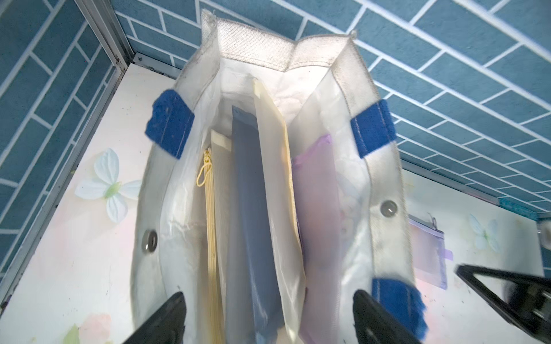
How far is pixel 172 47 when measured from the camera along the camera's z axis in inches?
14.46

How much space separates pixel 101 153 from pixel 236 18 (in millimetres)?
300

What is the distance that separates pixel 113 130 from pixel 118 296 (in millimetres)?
254

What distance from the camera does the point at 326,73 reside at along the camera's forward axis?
0.672 ft

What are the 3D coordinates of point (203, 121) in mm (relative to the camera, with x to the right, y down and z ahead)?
(-64, -51, 182)

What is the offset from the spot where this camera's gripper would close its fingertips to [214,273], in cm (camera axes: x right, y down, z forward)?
(-6.3, 4.8, 12.0)

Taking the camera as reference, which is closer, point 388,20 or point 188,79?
point 188,79

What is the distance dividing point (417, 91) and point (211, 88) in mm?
333

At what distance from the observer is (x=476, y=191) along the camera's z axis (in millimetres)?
525

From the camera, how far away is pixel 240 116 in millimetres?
221

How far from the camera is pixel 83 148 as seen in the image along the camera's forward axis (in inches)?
13.03

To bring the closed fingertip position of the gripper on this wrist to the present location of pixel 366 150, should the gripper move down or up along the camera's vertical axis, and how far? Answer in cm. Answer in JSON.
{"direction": "up", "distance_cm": 7.7}

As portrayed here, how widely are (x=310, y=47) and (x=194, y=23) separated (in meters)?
0.248

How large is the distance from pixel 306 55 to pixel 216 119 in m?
0.113

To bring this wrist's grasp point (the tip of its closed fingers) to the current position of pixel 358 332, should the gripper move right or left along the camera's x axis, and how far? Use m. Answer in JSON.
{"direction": "right", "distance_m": 0.040}

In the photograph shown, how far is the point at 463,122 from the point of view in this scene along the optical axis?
34.8 centimetres

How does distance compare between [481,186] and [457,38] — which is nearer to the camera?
[457,38]

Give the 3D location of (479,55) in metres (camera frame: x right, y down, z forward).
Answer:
(0.271, -0.152, 0.250)

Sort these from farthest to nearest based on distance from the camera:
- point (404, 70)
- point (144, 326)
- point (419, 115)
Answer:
point (419, 115)
point (404, 70)
point (144, 326)

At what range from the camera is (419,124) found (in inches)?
14.84

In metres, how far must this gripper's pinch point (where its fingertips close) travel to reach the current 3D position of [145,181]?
0.095

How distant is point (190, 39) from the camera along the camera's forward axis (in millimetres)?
341

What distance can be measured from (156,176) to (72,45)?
361 mm

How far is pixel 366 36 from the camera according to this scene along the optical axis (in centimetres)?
26.6

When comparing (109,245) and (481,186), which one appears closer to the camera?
(109,245)

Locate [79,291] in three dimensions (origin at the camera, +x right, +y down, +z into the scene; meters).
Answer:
(-0.279, 0.152, 0.278)

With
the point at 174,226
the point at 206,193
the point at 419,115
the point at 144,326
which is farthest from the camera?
the point at 419,115
